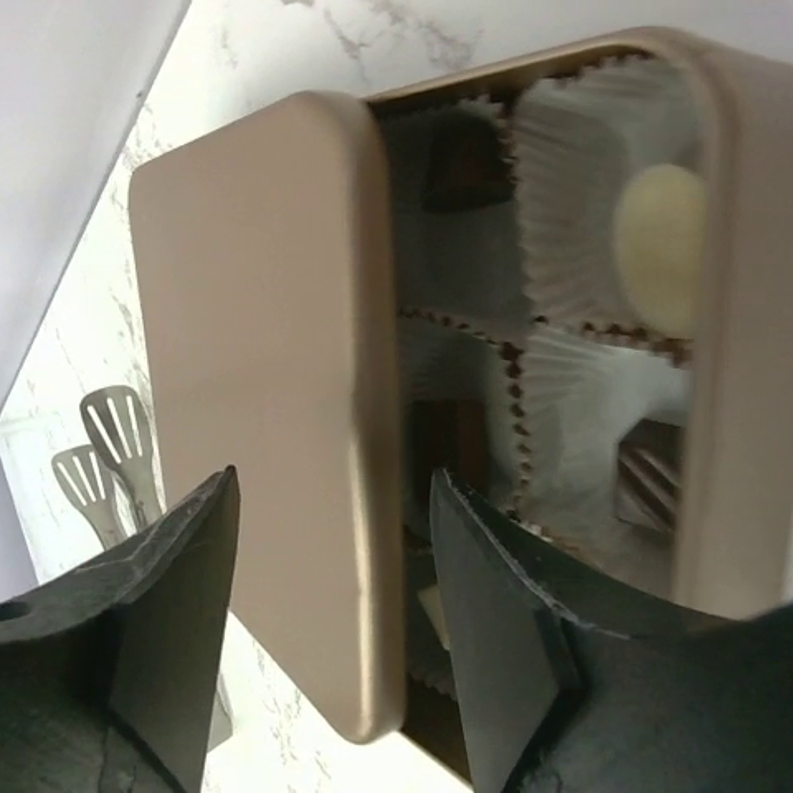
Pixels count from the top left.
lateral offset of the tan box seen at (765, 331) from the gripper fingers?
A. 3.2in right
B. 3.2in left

A

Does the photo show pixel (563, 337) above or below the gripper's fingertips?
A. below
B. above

B

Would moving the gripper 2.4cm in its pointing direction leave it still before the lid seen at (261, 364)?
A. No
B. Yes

B

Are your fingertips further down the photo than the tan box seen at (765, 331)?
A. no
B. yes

B

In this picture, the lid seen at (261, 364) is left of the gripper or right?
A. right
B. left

B

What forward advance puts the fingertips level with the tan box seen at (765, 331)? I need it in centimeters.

0.6cm

